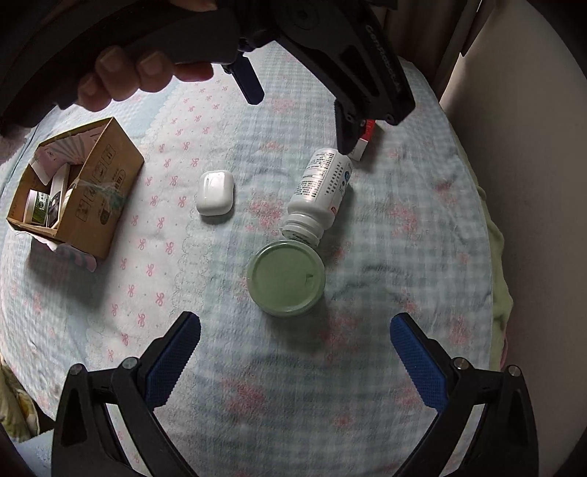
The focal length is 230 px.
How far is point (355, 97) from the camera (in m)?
0.10
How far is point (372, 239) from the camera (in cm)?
24.5
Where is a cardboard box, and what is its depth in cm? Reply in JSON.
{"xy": [105, 188], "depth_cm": 20.6}
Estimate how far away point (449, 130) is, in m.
0.30
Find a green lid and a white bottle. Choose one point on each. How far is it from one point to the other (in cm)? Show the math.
Green lid: at (286, 279), depth: about 19.7 cm
White bottle: at (312, 207), depth: about 21.0 cm
Offset in the image plane: about 7.0 cm
Depth offset = 21.0 - 19.7 = 1.3 cm
Straight-line distance = sqrt(offset in the image plane^2 + depth offset^2) = sqrt(7.0^2 + 1.3^2) = 7.1 cm
